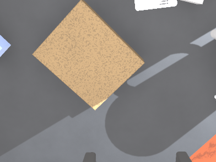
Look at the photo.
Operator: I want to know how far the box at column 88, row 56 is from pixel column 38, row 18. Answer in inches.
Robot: Around 3 inches
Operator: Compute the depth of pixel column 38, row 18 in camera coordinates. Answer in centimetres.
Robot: Around 31 centimetres
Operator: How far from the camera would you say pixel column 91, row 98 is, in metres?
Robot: Around 0.32 metres
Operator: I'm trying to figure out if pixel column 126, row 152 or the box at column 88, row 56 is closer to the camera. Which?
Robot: The box at column 88, row 56
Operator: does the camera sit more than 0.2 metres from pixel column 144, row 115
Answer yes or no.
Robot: Yes
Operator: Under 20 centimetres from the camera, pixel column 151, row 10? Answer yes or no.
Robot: No
